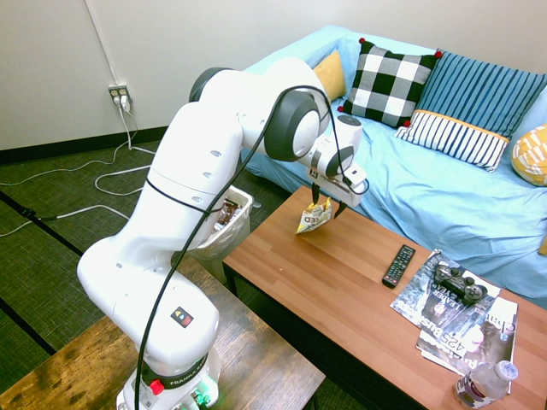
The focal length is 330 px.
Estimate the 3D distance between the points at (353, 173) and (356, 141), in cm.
10.2
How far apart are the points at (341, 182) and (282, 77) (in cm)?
48.6
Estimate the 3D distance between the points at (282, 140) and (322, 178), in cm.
59.2
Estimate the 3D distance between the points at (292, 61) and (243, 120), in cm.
15.5
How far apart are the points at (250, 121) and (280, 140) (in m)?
0.052
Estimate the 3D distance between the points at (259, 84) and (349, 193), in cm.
57.6
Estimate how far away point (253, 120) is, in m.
0.464
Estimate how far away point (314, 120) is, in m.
0.470
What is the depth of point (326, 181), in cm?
102.5
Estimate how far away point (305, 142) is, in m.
0.471
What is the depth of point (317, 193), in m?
1.092
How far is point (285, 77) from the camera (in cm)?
53.5
